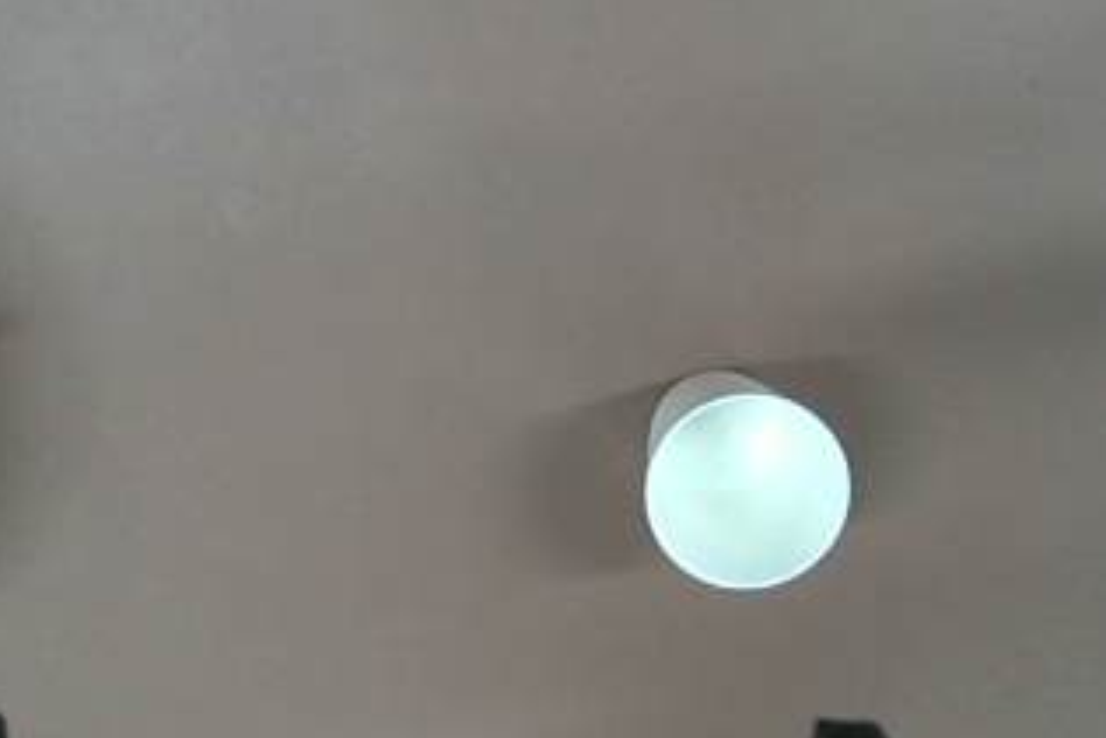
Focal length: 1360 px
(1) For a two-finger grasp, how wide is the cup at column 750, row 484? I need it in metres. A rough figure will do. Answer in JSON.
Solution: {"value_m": 0.08}
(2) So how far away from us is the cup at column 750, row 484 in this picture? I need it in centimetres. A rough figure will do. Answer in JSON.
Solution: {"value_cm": 52}
